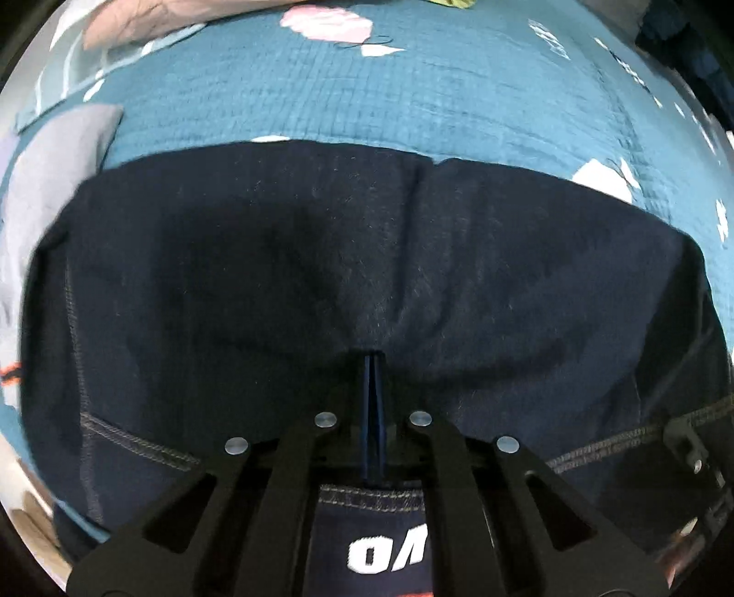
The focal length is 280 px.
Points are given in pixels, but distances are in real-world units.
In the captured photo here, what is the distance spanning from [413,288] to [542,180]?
102mm

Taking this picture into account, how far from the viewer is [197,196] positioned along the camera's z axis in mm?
118

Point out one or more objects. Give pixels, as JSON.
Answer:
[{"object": "grey cloth", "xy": [55, 175]}]

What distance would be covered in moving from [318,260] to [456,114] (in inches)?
4.89

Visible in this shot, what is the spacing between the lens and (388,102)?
139mm

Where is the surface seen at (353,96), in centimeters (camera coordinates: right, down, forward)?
(-0.9, -12.0, 13.9)

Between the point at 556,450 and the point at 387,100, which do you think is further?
the point at 387,100

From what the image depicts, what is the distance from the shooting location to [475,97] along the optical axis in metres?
0.144

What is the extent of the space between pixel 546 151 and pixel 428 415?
7.01 inches

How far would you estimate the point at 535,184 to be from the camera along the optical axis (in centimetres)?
12.8

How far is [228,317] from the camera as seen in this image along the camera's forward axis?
120 millimetres

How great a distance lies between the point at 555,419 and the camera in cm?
12.0

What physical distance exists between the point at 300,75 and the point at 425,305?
0.167m

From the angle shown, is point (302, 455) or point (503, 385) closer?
point (302, 455)

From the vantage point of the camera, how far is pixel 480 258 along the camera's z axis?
0.405 feet

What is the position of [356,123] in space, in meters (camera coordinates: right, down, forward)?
(-0.007, -0.096, 0.137)

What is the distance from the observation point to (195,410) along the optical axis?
0.369 feet

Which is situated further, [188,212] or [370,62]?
[370,62]
